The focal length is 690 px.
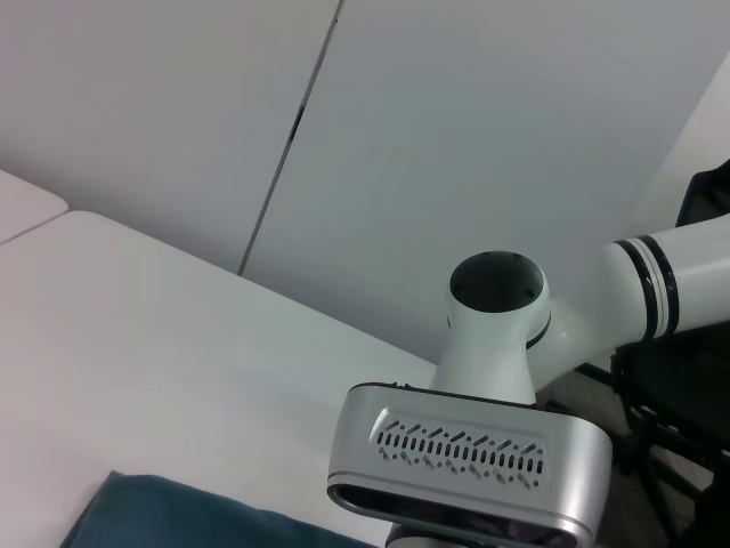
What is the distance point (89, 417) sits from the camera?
1.714 feet

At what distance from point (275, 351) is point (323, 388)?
2.62 inches

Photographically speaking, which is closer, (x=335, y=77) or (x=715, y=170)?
(x=335, y=77)

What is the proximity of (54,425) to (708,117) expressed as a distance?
2485mm

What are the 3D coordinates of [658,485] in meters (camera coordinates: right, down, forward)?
(0.973, 0.668, 2.265)

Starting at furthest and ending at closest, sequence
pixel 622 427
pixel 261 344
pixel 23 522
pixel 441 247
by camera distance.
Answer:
pixel 622 427 > pixel 441 247 > pixel 261 344 > pixel 23 522

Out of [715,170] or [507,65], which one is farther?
[715,170]

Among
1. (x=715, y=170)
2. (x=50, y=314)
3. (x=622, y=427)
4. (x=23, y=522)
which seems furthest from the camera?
(x=622, y=427)

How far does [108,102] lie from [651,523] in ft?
6.870

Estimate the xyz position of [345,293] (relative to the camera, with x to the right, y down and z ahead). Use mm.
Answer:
(-15, 19, 866)

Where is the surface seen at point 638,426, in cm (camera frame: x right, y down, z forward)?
(84.3, 44.3, 210.4)

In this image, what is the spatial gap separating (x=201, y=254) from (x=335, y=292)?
17.3 cm

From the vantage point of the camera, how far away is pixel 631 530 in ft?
6.990

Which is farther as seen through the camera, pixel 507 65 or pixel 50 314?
pixel 507 65

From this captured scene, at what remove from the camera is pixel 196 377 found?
620 millimetres

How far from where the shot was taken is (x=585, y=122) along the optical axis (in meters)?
0.758

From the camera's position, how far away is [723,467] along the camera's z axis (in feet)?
6.377

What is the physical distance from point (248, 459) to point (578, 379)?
8.706ft

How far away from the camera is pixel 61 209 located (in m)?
0.797

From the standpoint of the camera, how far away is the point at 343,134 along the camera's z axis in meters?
0.791

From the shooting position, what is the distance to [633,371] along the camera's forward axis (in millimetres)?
2002

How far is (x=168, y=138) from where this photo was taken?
816 mm

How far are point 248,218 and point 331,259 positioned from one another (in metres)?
0.112
